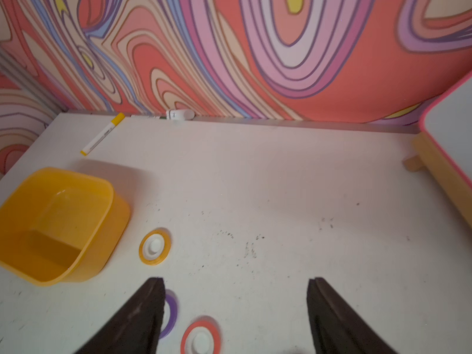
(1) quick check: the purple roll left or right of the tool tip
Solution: Left
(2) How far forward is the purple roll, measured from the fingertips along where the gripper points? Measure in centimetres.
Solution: About 11.7cm
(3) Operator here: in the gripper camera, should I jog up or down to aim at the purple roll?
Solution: Down
